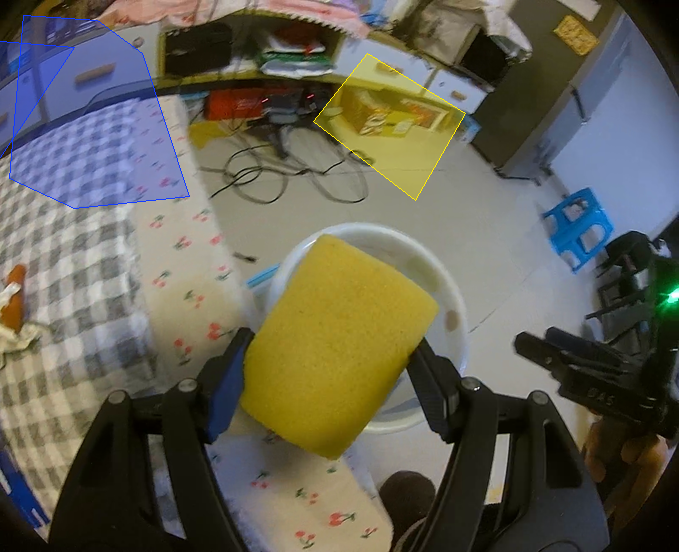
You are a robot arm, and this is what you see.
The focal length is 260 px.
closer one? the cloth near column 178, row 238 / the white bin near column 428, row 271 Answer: cloth
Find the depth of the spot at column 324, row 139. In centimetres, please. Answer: 83.4
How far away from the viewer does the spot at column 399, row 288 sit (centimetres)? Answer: 9.8
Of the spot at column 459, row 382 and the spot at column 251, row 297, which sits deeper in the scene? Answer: spot at column 251, row 297
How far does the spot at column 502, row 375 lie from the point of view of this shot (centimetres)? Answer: 58.6
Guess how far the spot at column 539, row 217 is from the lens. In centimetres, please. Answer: 128.3
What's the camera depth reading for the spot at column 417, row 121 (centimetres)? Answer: 112.3
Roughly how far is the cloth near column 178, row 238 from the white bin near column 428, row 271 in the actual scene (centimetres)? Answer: 23.1
